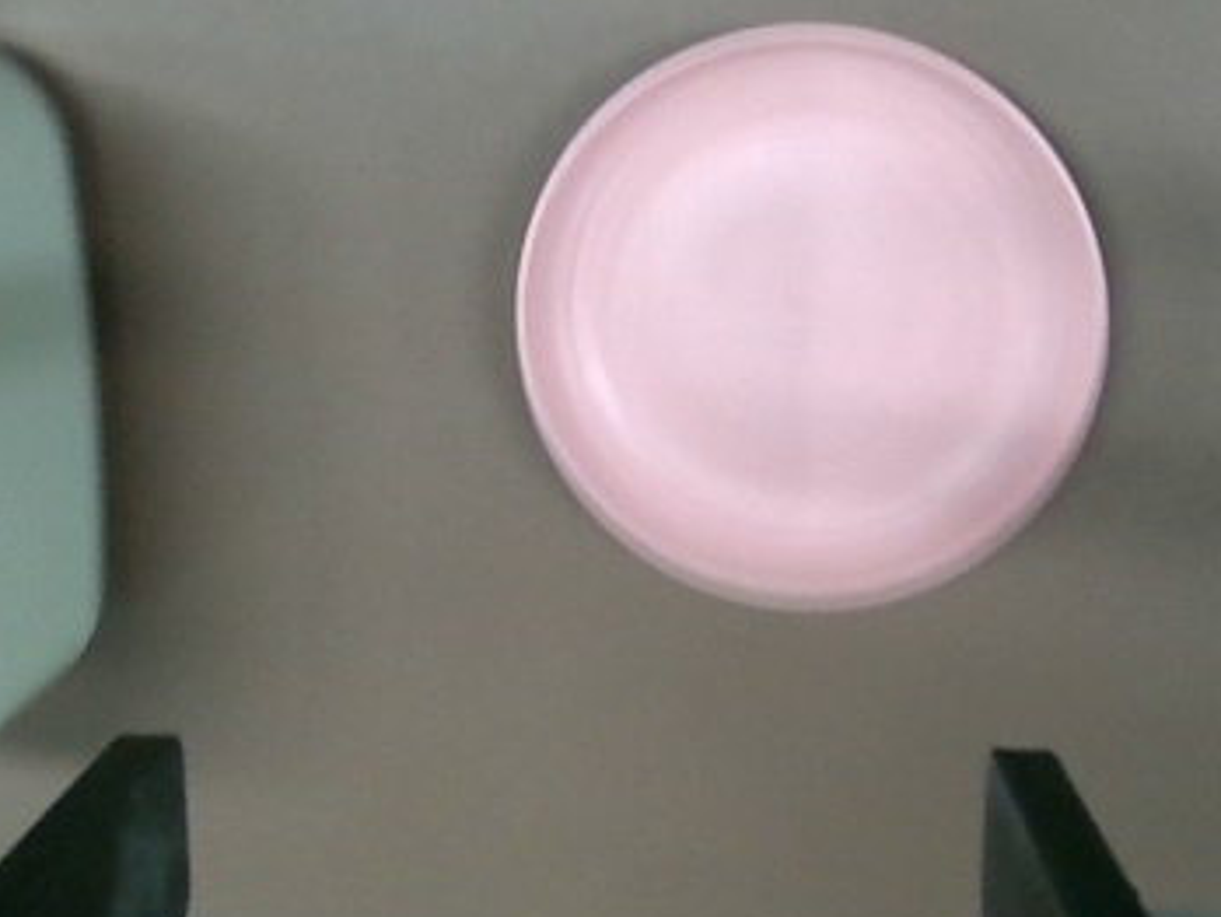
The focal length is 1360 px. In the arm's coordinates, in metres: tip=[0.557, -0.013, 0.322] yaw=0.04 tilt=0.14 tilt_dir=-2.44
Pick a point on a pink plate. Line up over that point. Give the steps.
Pink plate: pixel (813, 313)
Where the gripper would land: (742, 325)
Error right in the picture ≈ 0.025 m
Error up in the picture ≈ 0.004 m
Picture right, in the arm's axes = (cos(yaw), sin(yaw)) = (cos(0.04), sin(0.04)) = (0.999, 0.040)
Picture up, in the arm's axes = (-sin(yaw), cos(yaw)) = (-0.040, 0.999)
Move = error right × picture right + error up × picture up = 0.025 × (0.999, 0.040) + 0.004 × (-0.040, 0.999) = (0.025, 0.005) m
Goal = tip + move = (0.557, -0.013) + (0.025, 0.005) = (0.582, -0.008) m
Distance to move = √(0.025² + 0.005²) = 0.025 m
Lined up before moving (within 0.02 m)? 0.025 ≥ 0.02, so no
